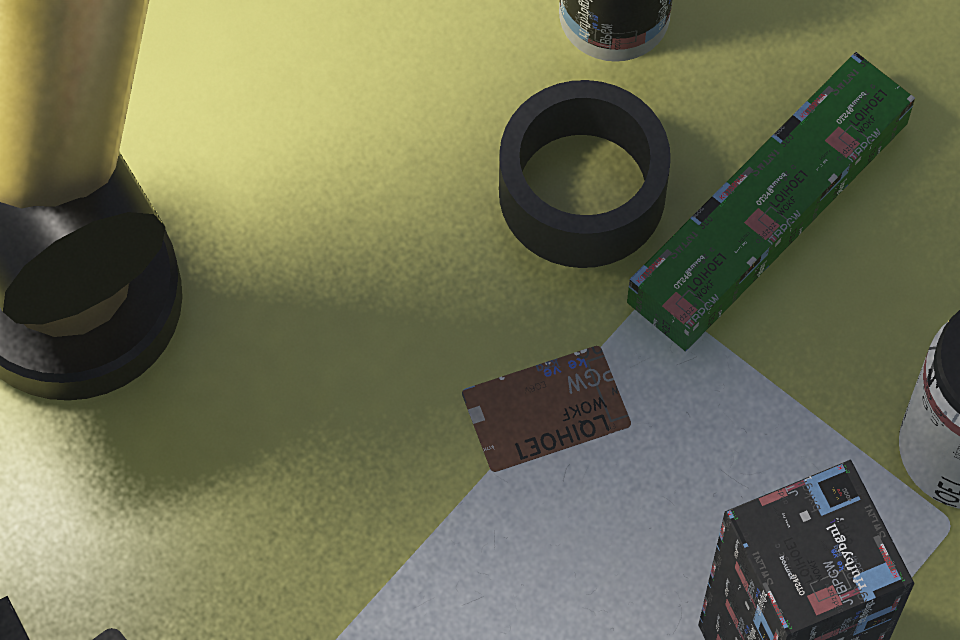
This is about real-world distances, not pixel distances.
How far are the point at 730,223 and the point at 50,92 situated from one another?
44.3cm

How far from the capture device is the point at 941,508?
1.660 meters

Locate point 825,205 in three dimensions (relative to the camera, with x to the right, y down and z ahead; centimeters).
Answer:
(20.4, -6.8, 172.7)

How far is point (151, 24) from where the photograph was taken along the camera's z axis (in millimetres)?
1782

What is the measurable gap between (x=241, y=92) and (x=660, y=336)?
29.6 centimetres

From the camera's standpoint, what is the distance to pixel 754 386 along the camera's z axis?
5.538 feet

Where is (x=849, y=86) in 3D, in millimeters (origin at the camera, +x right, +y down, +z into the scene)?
(218, -138, 1725)

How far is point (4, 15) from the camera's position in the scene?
1.405 meters

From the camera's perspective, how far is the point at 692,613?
1634mm

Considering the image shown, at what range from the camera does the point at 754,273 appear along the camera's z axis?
170.0 centimetres

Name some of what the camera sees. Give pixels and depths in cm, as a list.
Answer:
- card (546,408): 168.2 cm

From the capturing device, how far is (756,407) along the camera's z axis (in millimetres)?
1683

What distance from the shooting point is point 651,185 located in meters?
1.686

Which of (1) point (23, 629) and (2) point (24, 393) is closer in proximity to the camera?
(1) point (23, 629)

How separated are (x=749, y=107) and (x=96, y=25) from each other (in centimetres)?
50.8

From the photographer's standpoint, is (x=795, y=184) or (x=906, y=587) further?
(x=795, y=184)

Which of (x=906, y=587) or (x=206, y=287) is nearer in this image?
(x=906, y=587)

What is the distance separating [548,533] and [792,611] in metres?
0.247
